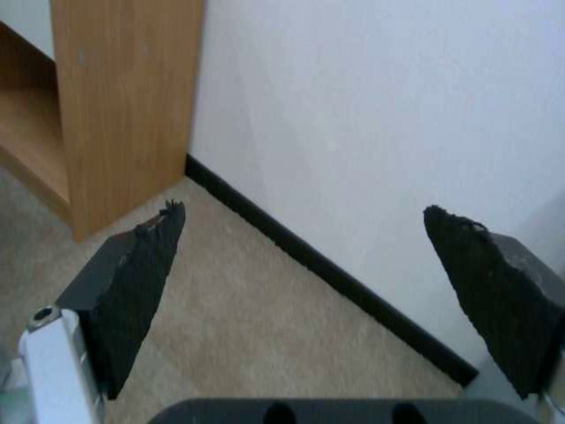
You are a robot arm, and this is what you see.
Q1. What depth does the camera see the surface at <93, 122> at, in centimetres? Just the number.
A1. 51.8

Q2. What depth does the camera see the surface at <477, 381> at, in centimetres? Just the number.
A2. 60.4

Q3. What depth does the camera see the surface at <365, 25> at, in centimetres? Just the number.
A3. 51.5

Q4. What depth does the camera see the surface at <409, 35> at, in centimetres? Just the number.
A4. 48.9

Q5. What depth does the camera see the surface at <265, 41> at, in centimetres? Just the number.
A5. 61.2

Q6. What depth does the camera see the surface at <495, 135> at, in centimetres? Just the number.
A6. 47.9

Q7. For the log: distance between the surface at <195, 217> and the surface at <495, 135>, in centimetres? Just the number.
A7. 64.9

